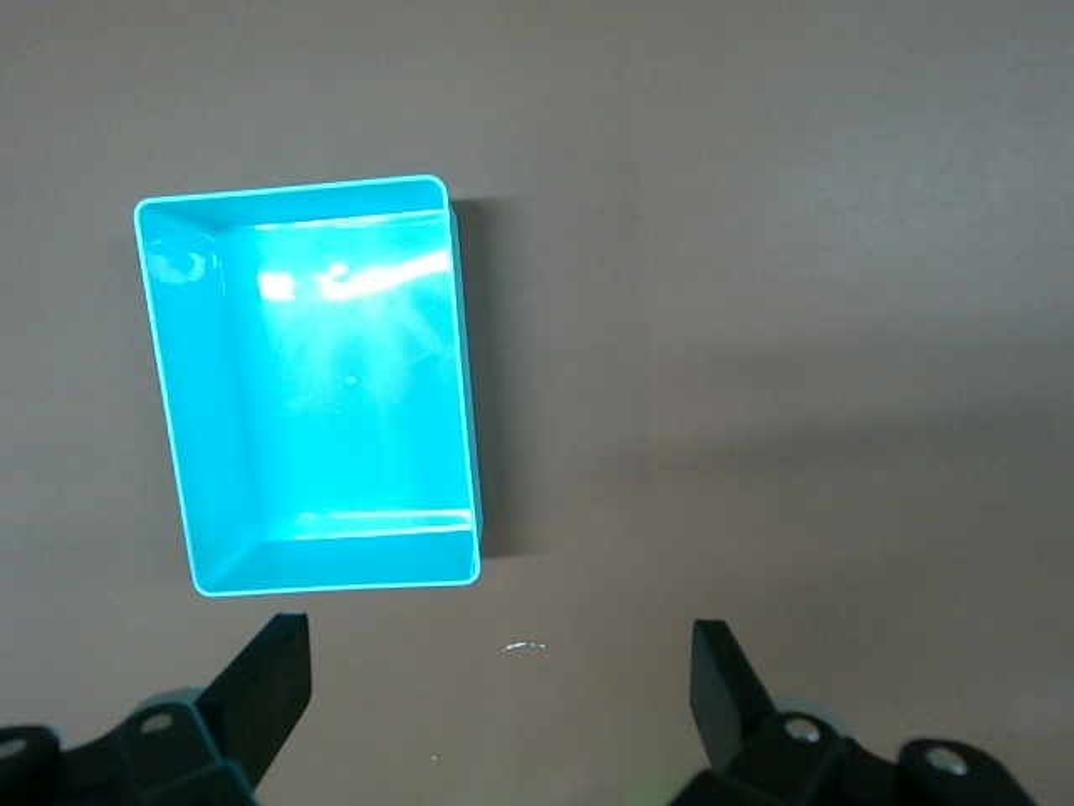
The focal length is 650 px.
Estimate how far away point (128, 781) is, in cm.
9.3
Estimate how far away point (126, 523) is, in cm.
63.6
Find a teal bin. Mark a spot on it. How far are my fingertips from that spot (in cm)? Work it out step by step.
Where the fingertips would meet: pixel (501, 656), depth: about 16.4 cm
Teal bin: pixel (307, 319), depth: about 59.4 cm
Forward = object depth - fingertip depth = 59.4 - 16.4 = 43.0 cm
Right of the fingertips: about -20.4 cm
Down from the fingertips: about -14.5 cm
Distance = sqrt(forward^2 + right^2 + down^2) = sqrt(43.0^2 + (-20.4)^2 + (-14.5)^2) = 49.8 cm
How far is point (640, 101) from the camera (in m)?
0.55
